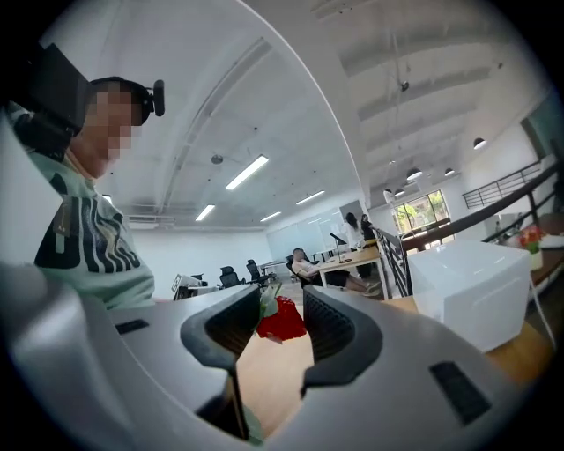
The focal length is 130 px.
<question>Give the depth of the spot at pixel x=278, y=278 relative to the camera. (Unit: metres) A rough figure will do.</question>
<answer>Approx. 5.7 meters.</answer>
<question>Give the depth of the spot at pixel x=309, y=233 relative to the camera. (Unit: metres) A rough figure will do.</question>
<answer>Approx. 5.8 meters.</answer>
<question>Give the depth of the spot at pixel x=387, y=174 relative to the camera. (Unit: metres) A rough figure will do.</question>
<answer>Approx. 5.5 meters.</answer>
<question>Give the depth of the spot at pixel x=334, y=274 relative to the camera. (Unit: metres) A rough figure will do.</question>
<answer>Approx. 2.2 meters.</answer>
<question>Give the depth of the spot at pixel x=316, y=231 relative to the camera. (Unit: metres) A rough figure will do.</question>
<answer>Approx. 5.7 meters.</answer>
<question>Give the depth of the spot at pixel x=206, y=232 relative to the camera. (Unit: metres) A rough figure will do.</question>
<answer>Approx. 5.2 meters.</answer>
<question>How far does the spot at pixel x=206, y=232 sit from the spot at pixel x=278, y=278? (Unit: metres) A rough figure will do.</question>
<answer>Approx. 3.7 meters.</answer>
